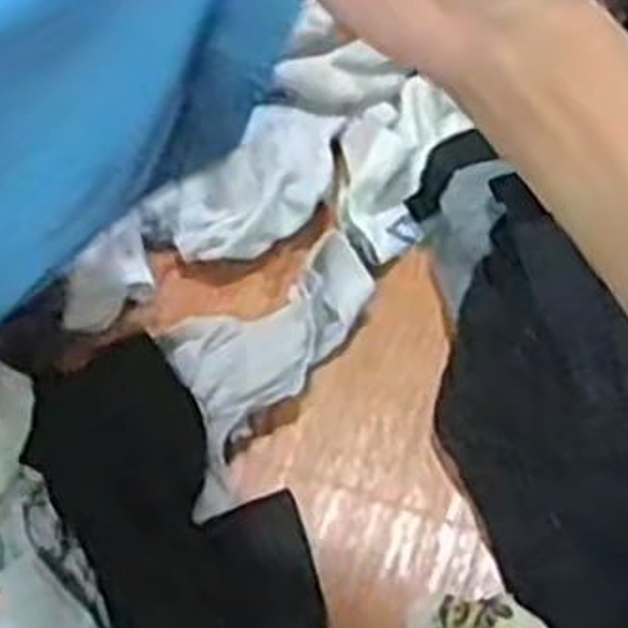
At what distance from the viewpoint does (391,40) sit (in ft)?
1.394

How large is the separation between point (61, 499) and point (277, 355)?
16.1 centimetres

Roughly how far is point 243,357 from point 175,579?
0.148m

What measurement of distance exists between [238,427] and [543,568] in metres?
0.205

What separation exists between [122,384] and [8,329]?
0.316 ft

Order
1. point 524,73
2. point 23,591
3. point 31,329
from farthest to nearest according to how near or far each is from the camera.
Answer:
point 31,329 > point 23,591 > point 524,73

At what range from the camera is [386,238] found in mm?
832

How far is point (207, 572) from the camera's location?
2.347 ft

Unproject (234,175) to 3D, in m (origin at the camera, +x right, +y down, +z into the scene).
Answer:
(-0.054, -0.095, 0.832)

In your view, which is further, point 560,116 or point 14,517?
point 14,517

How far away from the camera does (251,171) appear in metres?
0.833

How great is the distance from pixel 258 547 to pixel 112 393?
0.126 meters

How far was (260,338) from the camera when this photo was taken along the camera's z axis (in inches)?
30.98

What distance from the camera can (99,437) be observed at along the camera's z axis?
0.721 m

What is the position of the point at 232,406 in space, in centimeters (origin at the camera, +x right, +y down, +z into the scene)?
(-5.1, 5.8, 76.7)

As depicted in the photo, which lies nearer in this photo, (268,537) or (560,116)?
(560,116)

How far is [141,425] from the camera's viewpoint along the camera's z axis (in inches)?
28.72

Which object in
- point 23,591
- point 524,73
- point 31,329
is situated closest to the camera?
point 524,73

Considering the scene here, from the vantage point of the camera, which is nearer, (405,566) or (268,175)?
(405,566)

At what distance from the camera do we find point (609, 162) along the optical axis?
0.402m

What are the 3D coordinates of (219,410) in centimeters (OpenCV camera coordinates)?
(-5.9, 6.0, 76.7)

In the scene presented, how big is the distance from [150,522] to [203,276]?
0.625ft

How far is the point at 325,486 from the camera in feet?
2.502
